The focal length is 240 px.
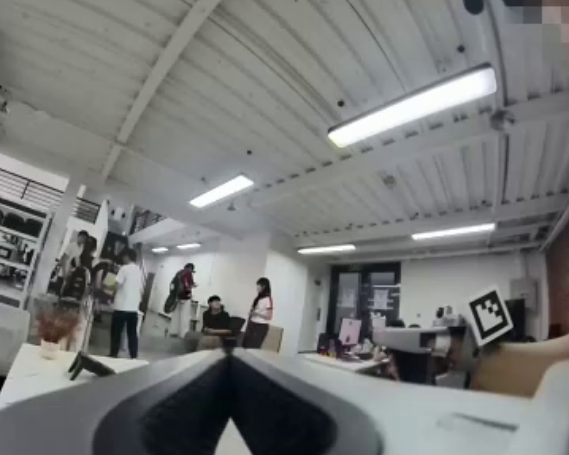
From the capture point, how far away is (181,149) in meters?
2.682

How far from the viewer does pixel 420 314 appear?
4874mm

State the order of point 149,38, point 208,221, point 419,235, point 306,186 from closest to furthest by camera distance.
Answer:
point 149,38 → point 306,186 → point 419,235 → point 208,221

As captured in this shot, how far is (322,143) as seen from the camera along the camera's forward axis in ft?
8.204

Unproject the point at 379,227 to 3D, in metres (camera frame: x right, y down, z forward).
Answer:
(1.686, -0.005, 4.304)

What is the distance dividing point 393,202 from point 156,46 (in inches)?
136.03

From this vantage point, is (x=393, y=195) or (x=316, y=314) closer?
(x=393, y=195)

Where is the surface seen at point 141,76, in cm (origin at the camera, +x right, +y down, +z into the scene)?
(-117.2, -136.7, 165.6)

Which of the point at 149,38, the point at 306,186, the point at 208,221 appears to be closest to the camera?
the point at 149,38

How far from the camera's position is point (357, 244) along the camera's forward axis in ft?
15.706

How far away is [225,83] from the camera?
5.946ft

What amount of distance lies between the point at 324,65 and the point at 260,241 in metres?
3.689

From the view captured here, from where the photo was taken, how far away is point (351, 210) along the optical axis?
3945mm

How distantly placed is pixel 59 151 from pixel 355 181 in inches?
175.10

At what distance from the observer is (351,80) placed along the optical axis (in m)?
1.765

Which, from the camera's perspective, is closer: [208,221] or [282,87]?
[282,87]

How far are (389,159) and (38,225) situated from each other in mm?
4421

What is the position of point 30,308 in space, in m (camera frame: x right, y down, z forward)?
(-3.507, 1.177, 2.065)

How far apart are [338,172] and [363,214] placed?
156.9 cm

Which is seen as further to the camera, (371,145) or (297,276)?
(297,276)

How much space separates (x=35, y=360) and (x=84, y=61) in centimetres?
234.0

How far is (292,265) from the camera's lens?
526.5 cm

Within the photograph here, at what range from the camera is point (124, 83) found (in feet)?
5.526
